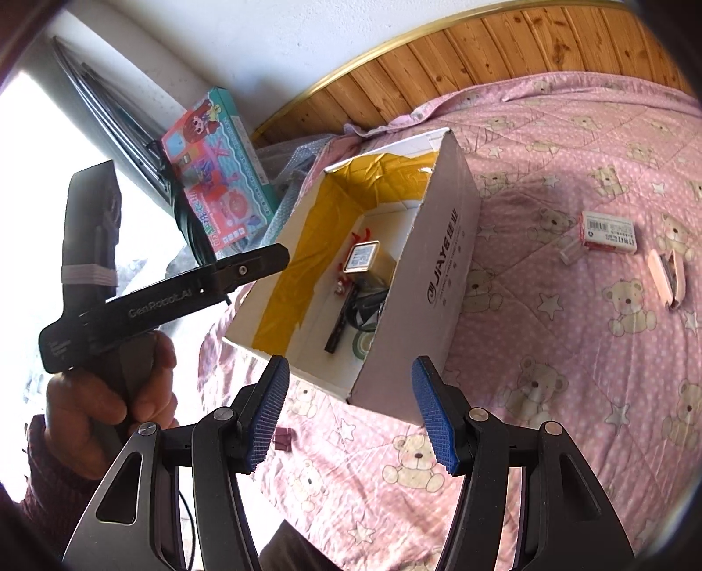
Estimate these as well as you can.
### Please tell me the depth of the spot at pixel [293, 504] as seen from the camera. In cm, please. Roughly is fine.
About 25 centimetres.

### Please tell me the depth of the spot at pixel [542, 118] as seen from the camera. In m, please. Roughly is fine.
About 0.32 metres.

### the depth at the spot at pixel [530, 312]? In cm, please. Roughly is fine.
About 22 centimetres.

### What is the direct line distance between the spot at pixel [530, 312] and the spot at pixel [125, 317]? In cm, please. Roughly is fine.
About 31 centimetres.

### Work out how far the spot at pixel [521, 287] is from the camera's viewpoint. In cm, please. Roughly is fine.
About 24 centimetres.

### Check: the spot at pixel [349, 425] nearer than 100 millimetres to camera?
No.

